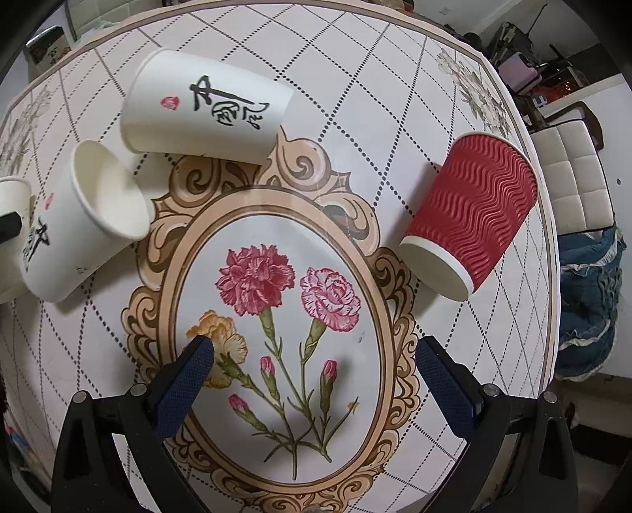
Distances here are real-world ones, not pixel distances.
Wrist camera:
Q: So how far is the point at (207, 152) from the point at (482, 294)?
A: It's about 260 mm.
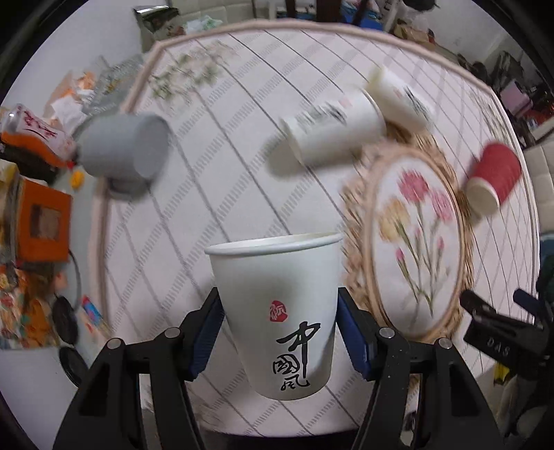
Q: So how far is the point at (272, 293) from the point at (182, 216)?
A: It's about 181 mm.
